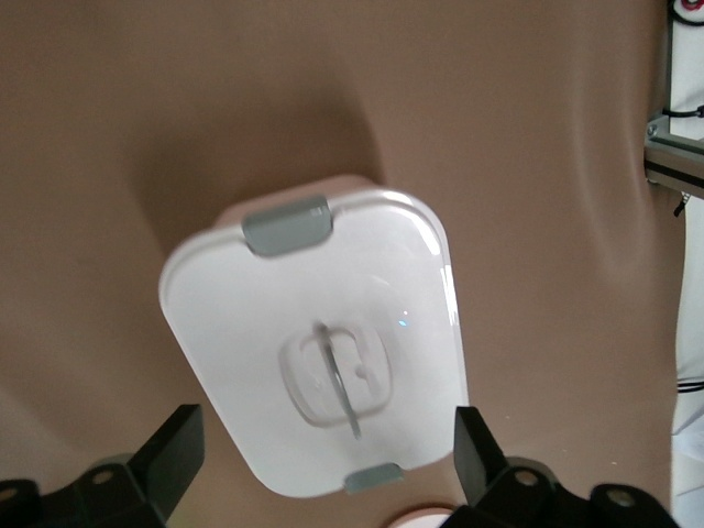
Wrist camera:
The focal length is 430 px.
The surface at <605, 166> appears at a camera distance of 0.50 m.
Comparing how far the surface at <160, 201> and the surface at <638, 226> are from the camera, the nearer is the surface at <160, 201>.
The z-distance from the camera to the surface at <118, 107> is 0.40 m.
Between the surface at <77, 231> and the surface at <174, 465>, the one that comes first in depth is the surface at <174, 465>.
